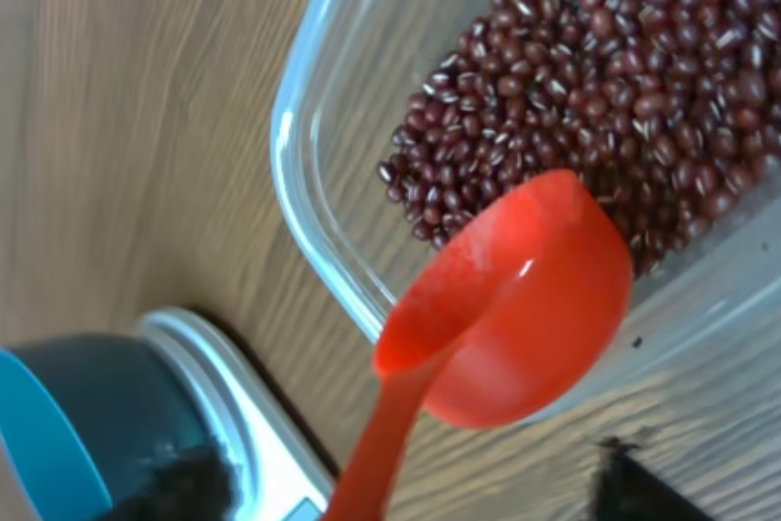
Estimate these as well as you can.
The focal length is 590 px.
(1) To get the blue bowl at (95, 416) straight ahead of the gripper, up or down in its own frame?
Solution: Down
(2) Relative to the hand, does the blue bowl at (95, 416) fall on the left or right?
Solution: Left
